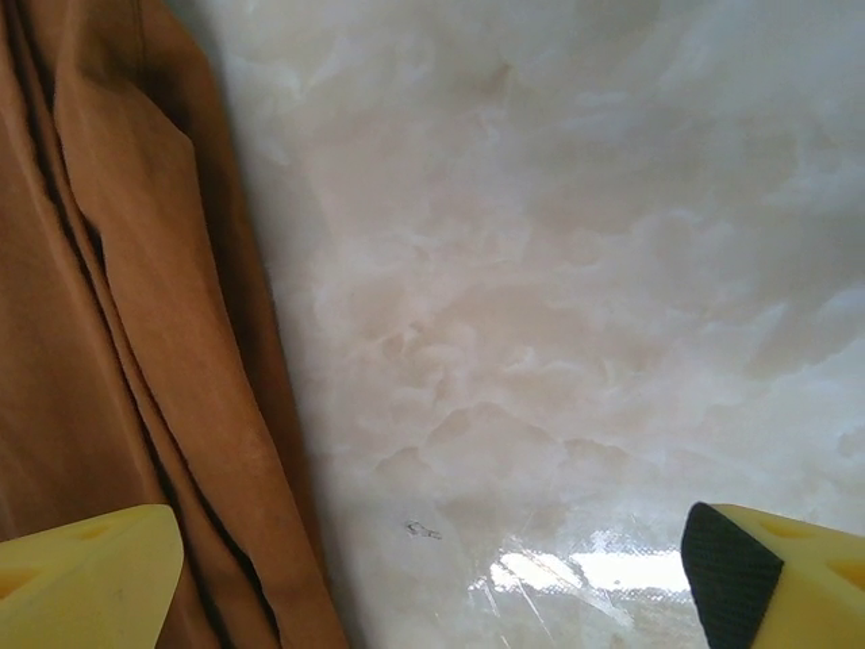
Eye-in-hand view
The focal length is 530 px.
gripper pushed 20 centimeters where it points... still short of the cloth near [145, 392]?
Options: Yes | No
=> No
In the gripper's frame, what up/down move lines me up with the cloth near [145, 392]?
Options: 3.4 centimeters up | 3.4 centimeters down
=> 3.4 centimeters down
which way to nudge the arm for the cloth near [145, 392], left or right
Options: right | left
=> left
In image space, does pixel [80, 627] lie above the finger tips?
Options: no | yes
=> no
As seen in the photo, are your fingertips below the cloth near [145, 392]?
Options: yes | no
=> yes
